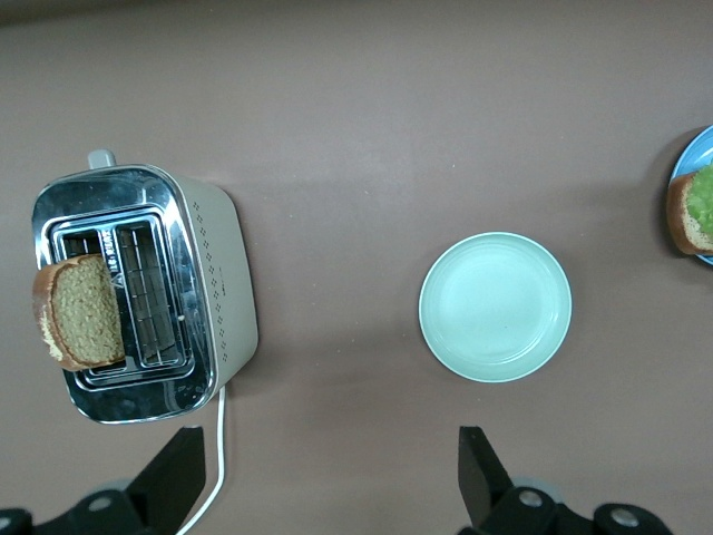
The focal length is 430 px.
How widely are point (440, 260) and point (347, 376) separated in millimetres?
204

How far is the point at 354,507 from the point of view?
24.15 inches

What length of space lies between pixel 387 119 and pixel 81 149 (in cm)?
41.6

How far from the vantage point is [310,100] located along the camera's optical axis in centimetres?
56.8

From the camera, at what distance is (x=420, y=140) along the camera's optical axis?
1.867 feet

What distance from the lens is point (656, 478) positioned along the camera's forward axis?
1.962ft

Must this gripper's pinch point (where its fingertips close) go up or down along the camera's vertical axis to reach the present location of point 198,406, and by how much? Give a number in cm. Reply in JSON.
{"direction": "down", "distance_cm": 7.0}

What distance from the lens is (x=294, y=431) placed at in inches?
23.88

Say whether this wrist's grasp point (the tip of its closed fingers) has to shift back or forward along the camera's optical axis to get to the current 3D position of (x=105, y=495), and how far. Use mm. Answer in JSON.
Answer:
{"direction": "back", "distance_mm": 58}

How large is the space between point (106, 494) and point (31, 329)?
641 mm

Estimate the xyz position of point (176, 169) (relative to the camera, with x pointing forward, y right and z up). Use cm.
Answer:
(58.0, -24.8, 13.8)

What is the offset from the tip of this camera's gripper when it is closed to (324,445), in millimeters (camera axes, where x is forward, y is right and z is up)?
(443, -40, -181)

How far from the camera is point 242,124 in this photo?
0.573 meters

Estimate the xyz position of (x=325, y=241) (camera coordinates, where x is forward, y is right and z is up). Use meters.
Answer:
(0.583, -0.046, 0.042)

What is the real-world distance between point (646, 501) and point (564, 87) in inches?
22.84

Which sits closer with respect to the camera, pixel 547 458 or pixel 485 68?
pixel 485 68

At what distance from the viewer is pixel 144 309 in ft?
1.415

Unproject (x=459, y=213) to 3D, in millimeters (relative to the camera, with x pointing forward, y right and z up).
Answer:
(576, 132, 79)

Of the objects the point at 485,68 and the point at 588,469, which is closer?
the point at 485,68

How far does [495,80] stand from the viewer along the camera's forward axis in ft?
1.838

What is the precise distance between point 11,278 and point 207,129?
34.8cm

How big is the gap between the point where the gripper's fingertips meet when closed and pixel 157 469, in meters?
0.065

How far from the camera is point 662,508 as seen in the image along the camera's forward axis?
601mm

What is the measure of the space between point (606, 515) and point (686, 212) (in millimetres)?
562

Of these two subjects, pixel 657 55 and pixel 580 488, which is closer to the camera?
pixel 657 55
